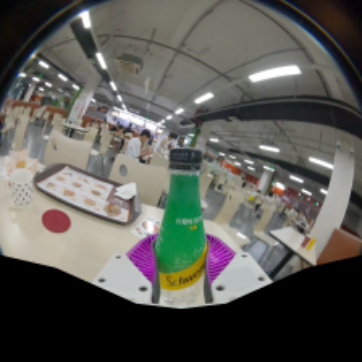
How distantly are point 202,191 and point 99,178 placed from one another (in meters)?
1.692

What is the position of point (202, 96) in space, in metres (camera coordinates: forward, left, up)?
(3.349, -0.573, 2.304)

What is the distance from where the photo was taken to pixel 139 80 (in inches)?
174.38

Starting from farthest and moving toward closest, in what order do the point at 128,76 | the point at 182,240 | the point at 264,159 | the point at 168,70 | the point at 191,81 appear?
the point at 264,159, the point at 128,76, the point at 191,81, the point at 168,70, the point at 182,240

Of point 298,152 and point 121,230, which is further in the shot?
point 298,152

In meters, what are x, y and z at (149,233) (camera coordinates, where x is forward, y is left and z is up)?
(0.397, 0.098, -0.160)

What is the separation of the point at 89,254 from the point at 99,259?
0.023m

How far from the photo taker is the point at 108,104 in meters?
5.877

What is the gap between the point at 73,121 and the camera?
448.9 centimetres

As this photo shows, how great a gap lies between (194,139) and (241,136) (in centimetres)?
240.0

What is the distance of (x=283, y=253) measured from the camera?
2525mm

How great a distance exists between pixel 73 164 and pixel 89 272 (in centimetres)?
69.5

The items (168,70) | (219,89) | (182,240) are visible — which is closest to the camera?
(182,240)

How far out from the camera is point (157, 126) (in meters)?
7.090

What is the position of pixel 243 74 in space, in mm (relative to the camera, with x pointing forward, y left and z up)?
(2465, -1507, 2582)

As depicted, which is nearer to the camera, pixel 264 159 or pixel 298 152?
pixel 298 152

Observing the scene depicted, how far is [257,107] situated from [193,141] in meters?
4.037

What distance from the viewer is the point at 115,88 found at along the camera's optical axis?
15.252 feet

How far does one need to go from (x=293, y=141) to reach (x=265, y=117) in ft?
8.115

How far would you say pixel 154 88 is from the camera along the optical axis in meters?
4.934

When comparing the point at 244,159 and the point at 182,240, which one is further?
the point at 244,159

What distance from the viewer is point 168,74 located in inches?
146.25

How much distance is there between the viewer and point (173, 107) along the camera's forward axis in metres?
6.563
